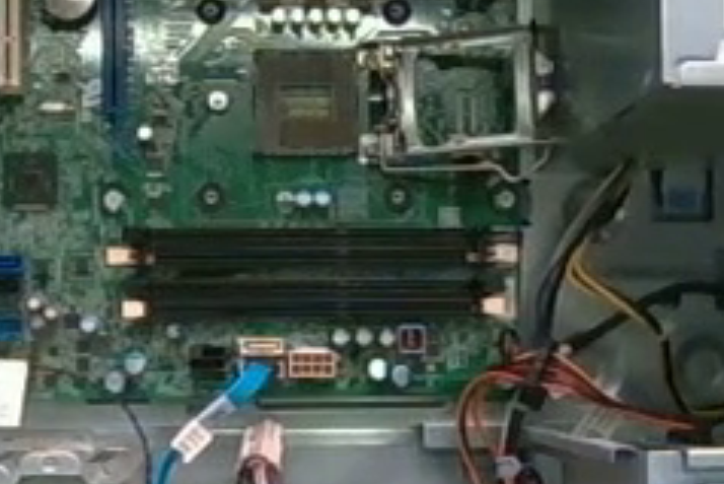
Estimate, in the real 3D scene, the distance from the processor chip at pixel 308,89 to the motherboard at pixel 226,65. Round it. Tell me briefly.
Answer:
Best guess: 3cm.
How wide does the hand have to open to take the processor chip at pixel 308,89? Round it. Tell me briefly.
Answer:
4cm, roughly.
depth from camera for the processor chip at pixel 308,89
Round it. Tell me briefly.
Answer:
48cm or so.
